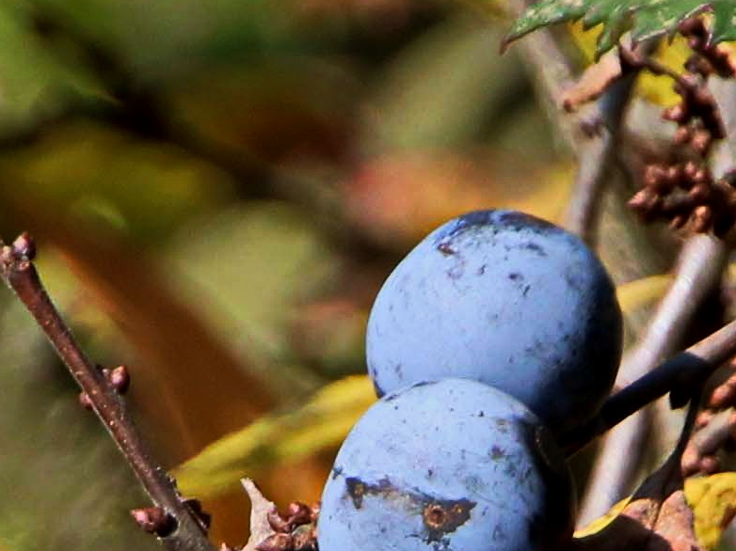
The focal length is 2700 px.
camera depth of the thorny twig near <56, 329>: 137 millimetres.
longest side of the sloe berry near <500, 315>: 13 millimetres.
